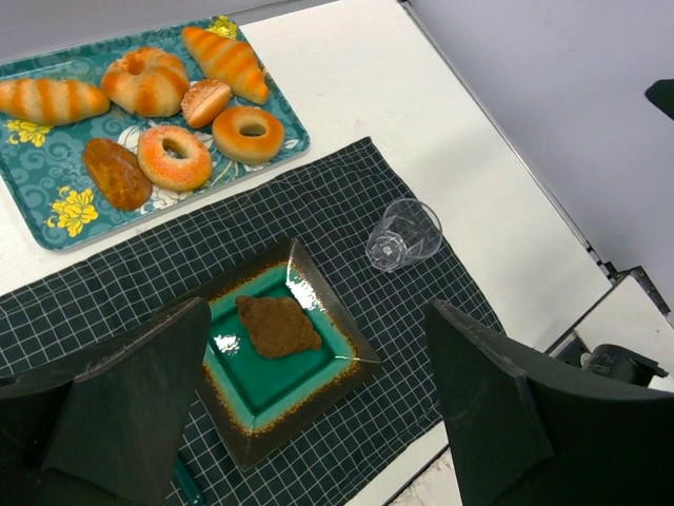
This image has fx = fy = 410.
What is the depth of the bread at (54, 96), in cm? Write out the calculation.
True size ≈ 5.2 cm
Edge pixels: (54, 80), (54, 124)
Size in the image = 124 − 80 = 44 px
Depth = focal length × true size ÷ size in the image = 410 × 5.2 ÷ 44 = 48.5 cm
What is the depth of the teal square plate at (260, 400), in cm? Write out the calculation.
True size ≈ 20.5 cm
Edge pixels: (218, 276), (313, 419)
Size in the image = √((313 − 218)² + (419 − 276)²) = 172 px
Depth = focal length × true size ÷ size in the image = 410 × 20.5 ÷ 172 = 48.9 cm
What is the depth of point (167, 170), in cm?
51.0
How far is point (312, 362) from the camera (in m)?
0.514
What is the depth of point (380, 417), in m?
0.523
